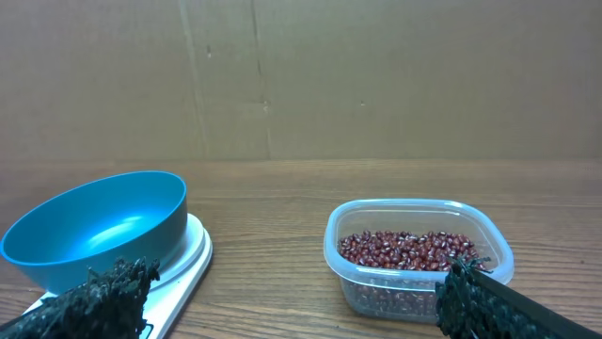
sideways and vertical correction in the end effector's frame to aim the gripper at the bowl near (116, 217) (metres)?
Aligning the claw with the bowl near (116, 217) in the end effector's frame takes 0.233 m left and 0.146 m down.

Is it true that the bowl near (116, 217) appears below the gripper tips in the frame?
No.

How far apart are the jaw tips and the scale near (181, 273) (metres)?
Distance is 0.276 m.

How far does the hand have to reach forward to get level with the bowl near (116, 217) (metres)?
0.249 m.

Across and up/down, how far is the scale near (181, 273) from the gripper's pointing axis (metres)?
Move the gripper 0.128 m left and 0.168 m down.

